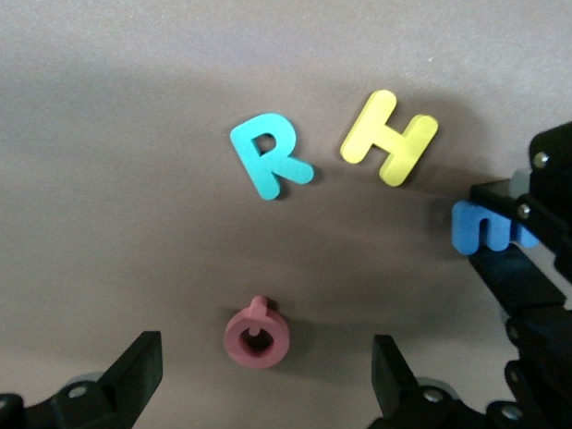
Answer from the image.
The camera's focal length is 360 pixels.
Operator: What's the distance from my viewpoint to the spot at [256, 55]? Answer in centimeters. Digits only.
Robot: 14.4
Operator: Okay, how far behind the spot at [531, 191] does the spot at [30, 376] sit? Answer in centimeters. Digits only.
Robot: 8.6
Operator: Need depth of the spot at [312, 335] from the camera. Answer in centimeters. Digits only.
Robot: 18.4
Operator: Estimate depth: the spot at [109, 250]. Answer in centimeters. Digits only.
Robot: 17.1
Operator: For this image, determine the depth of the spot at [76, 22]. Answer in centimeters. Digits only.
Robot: 14.1
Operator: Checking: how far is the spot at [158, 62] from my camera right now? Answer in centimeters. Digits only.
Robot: 14.5
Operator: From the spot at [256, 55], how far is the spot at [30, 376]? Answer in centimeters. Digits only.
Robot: 20.5
